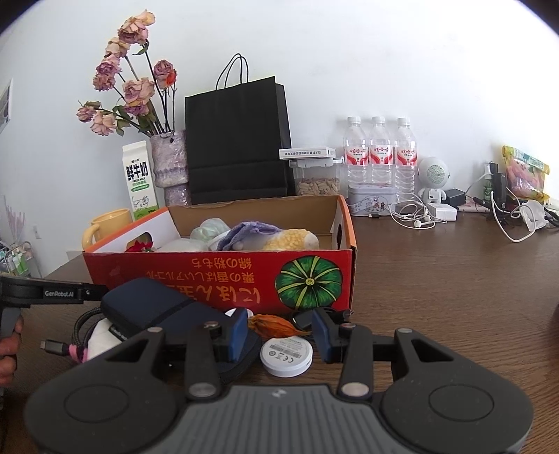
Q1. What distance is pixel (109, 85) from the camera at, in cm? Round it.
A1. 48cm

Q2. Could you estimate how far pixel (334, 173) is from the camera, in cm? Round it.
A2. 53cm

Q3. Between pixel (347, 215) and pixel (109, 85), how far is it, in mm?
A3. 709mm

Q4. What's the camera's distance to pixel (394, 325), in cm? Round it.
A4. 21cm

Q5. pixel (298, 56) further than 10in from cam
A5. yes

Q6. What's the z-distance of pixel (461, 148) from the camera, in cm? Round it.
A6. 53cm

